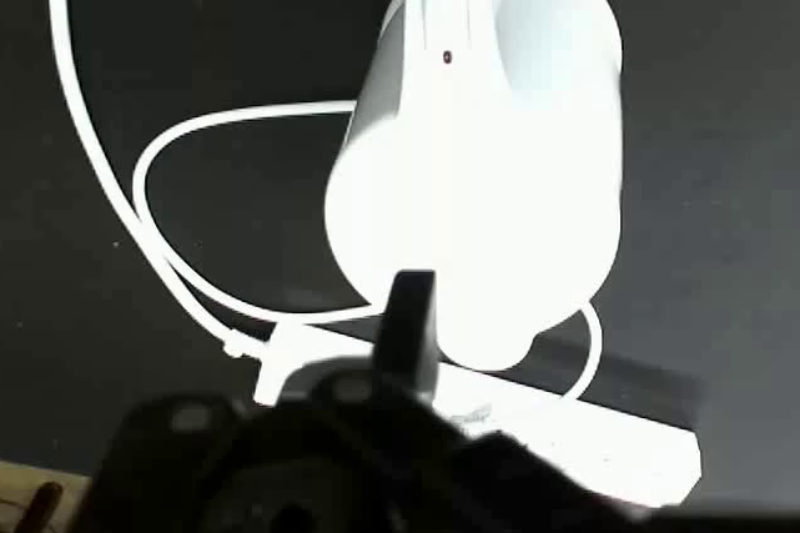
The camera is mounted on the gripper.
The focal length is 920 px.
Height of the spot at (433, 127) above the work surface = 7.5 inches
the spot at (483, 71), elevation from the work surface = 7.0 inches
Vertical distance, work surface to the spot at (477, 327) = 8.0 inches
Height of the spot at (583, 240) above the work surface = 7.7 inches
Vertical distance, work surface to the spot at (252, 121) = 0.0 inches
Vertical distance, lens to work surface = 19.0 inches
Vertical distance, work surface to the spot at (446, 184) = 7.7 inches
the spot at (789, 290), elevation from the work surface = 0.0 inches
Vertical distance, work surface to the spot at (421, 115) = 7.4 inches
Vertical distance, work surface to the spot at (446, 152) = 7.6 inches
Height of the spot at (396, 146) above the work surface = 7.4 inches
